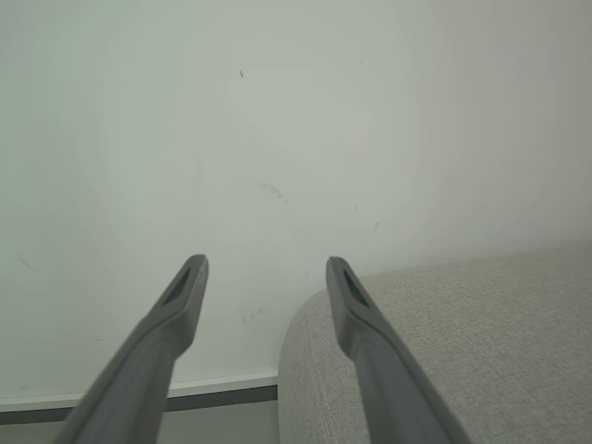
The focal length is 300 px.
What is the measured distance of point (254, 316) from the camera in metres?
0.532

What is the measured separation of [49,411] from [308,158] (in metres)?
0.727

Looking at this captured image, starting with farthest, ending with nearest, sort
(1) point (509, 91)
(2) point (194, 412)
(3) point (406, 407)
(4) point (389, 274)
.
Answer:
(2) point (194, 412) > (1) point (509, 91) > (4) point (389, 274) > (3) point (406, 407)

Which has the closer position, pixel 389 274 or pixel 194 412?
pixel 389 274

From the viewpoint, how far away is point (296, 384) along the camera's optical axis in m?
0.269

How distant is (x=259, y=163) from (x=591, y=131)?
517 millimetres

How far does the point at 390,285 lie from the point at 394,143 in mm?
231

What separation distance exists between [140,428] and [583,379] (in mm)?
254

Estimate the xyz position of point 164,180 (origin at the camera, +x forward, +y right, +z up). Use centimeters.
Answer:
(44.1, -19.9, 6.3)

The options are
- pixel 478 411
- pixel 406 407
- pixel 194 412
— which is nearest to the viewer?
pixel 406 407

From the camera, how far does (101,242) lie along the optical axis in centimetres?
45.4

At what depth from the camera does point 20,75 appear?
37.5 centimetres

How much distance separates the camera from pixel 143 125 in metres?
0.416

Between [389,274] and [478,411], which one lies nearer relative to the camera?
[478,411]

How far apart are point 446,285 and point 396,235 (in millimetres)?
205

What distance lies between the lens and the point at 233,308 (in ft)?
1.708

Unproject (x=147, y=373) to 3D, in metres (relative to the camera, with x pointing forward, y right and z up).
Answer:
(0.062, -0.033, -0.034)

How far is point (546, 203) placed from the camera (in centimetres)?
52.4

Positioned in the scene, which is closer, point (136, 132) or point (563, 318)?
point (563, 318)

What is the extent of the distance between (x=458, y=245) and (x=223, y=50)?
47.7cm

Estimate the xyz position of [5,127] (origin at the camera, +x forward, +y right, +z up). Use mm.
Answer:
(389, -413, 136)

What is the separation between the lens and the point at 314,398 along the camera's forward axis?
236 millimetres

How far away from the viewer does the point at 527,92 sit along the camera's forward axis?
465mm
